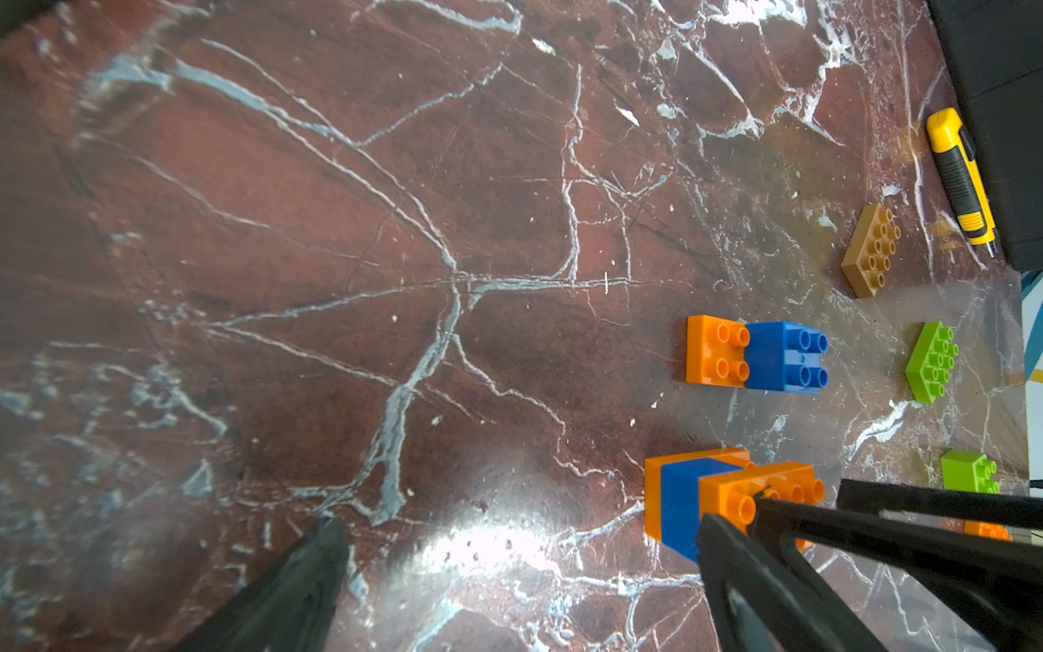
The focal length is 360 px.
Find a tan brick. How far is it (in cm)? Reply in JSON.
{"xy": [872, 251], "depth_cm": 26.0}
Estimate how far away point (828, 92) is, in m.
0.266
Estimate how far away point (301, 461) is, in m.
0.109
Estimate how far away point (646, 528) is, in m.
0.166
